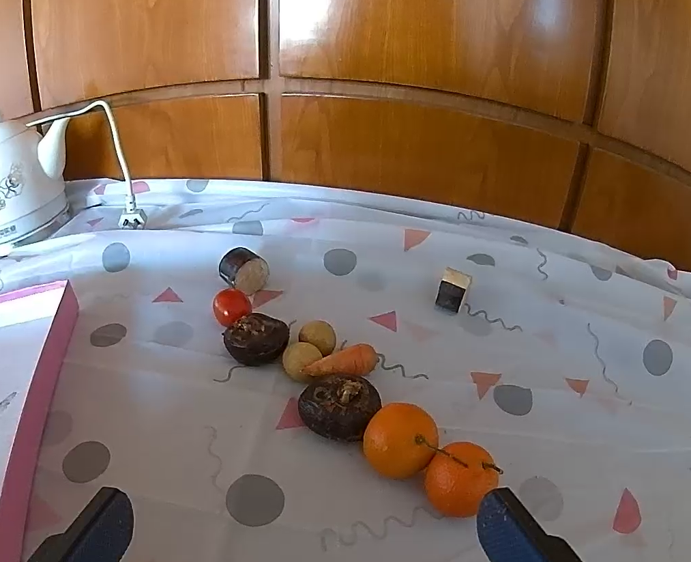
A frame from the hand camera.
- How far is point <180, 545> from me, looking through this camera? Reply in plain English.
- It's roughly 0.160 m from the lens.
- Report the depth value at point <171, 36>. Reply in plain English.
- Looks like 0.438 m.
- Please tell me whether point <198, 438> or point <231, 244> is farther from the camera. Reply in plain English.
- Looks like point <231, 244>.
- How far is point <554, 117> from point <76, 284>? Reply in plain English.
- The distance is about 0.557 m.
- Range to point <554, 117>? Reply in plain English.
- Estimated at 0.439 m.
